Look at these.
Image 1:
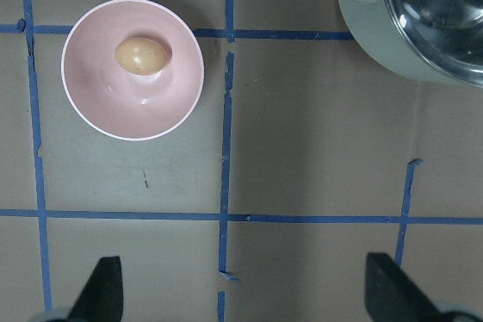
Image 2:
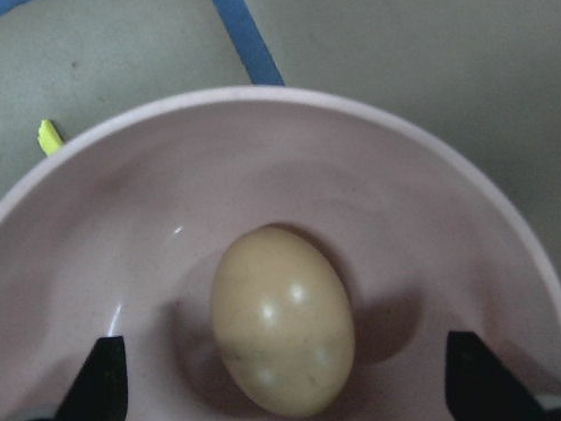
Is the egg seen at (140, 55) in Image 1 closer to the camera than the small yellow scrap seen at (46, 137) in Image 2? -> No
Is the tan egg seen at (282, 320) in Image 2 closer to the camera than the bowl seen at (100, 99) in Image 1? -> Yes
